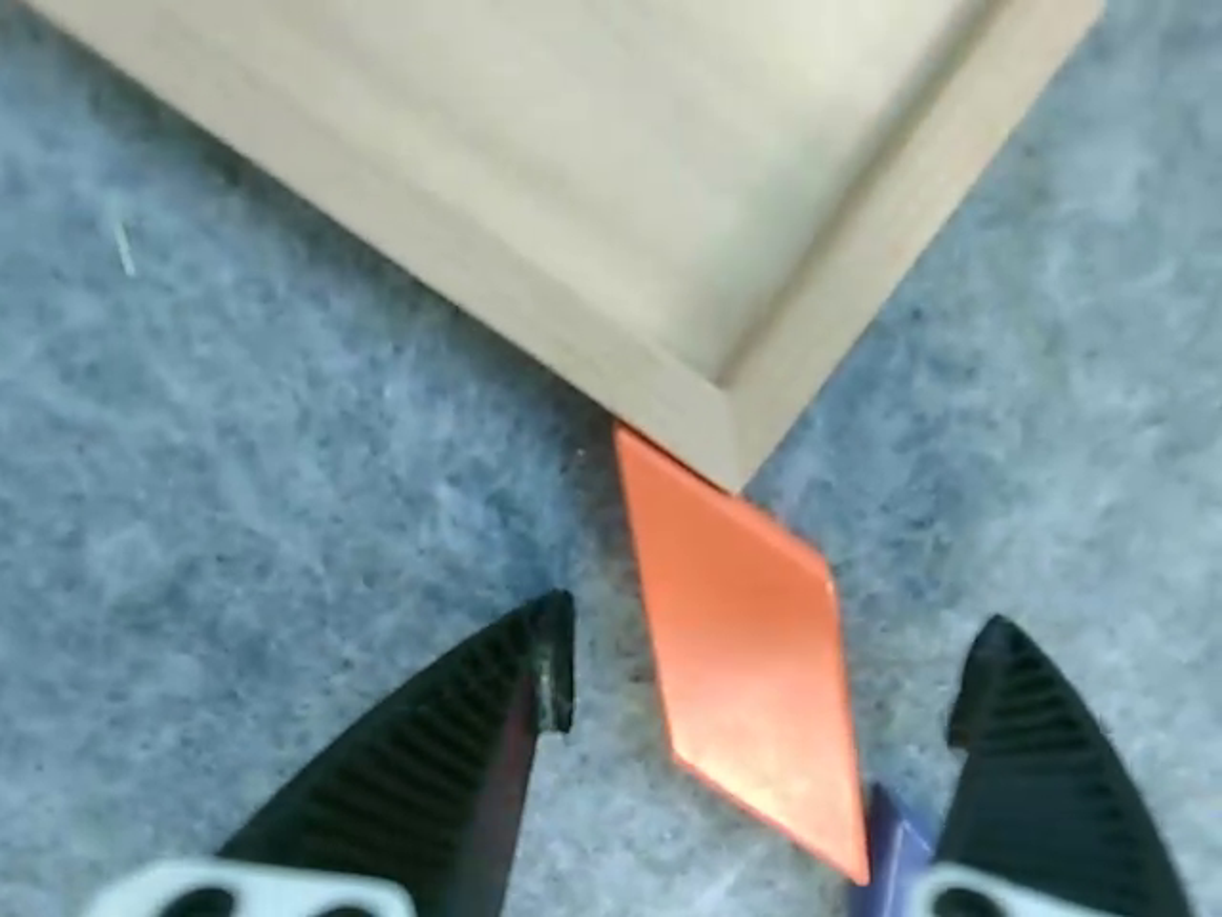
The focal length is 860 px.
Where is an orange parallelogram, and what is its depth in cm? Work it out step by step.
Position in the image: (745, 652)
Opposite edges: (657, 669), (840, 636)
Size in pixels = √((840 - 657)² + (669 - 636)²) = 186 px
Real size ≈ 2.4 cm
Distance = focal length · real size / size in pixels = 860 · 2.4 / 186 = 11.1 cm
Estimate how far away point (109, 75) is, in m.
0.099
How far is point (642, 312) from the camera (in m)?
0.108
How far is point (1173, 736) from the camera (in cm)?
13.1
